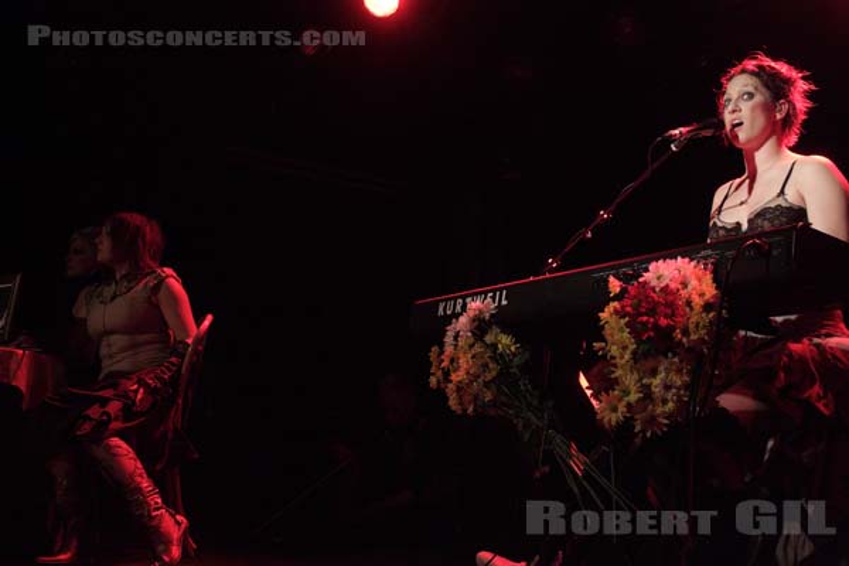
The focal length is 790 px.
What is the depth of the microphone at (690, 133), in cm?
225.6
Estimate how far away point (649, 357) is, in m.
1.695
